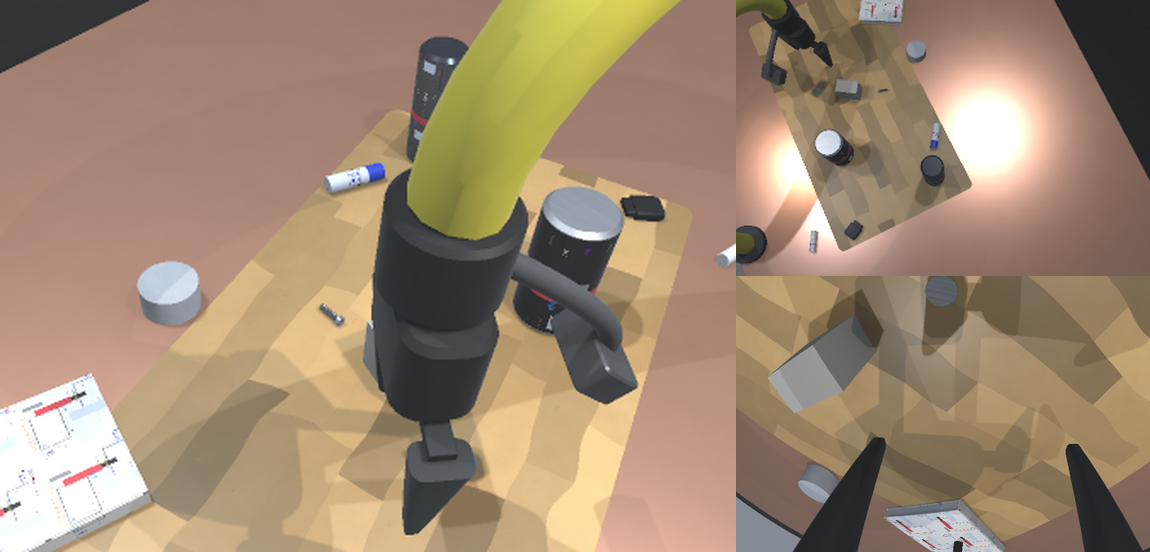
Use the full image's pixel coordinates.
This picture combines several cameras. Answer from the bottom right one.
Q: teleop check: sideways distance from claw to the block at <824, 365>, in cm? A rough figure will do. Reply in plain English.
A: I need to move sideways to line up with the block at <824, 365>, and the move is 9cm to the left.
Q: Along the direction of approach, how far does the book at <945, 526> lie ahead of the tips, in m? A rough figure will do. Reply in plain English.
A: The forward offset of the book at <945, 526> from the gripper's fingertips along the gripper's axis is 0.06m.
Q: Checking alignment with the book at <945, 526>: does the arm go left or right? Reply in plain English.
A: To reach the book at <945, 526>, the hand has to go left.
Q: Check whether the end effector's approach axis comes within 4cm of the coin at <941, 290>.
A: No.
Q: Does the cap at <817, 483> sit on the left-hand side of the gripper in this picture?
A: Yes.
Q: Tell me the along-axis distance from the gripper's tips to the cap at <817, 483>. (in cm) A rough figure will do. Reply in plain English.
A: Ignoring sideways offset, the cap at <817, 483> is ahead of the fingertips along the gripper's axis by 5cm.
